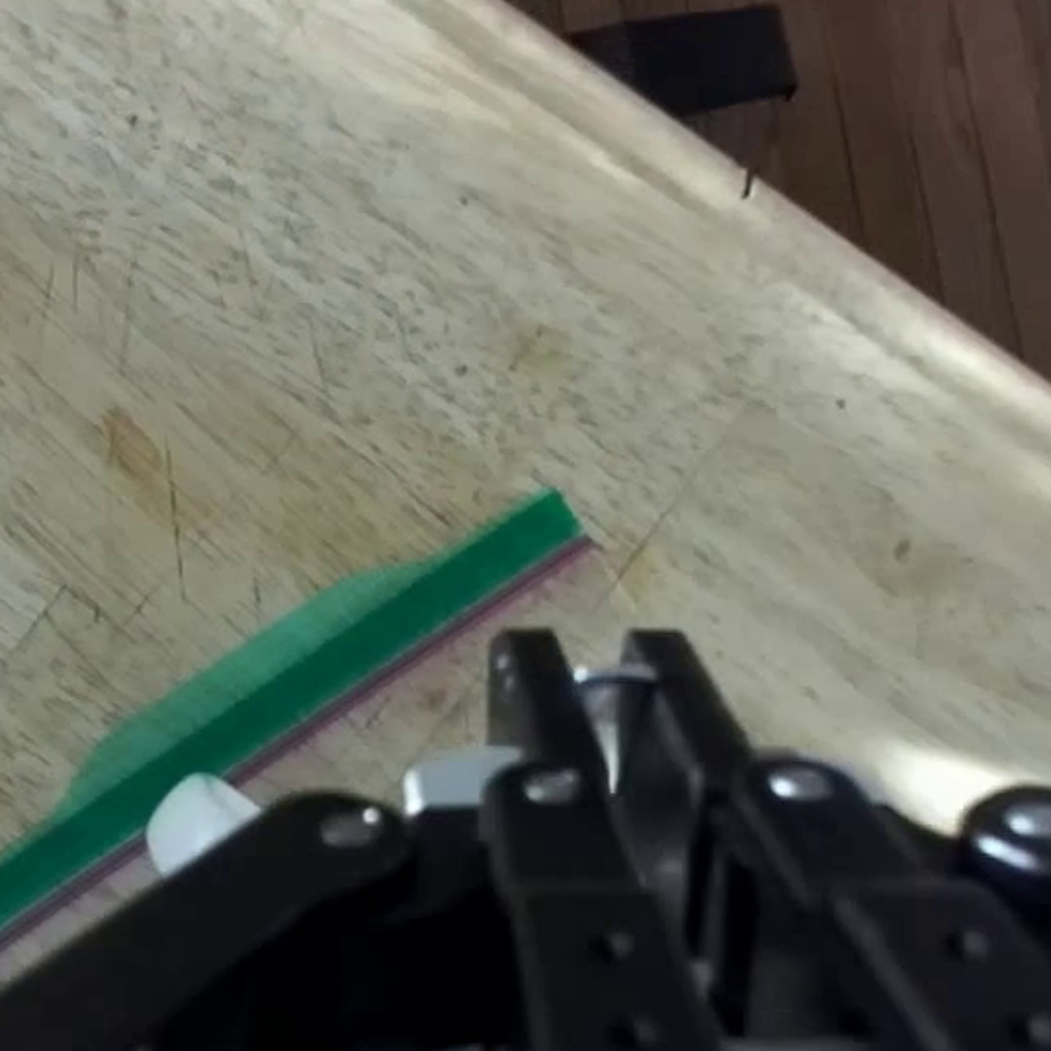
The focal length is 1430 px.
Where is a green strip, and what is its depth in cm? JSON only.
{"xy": [309, 659], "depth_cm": 31.5}
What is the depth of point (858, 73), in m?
1.310
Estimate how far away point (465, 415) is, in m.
0.322
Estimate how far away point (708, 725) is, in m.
0.143
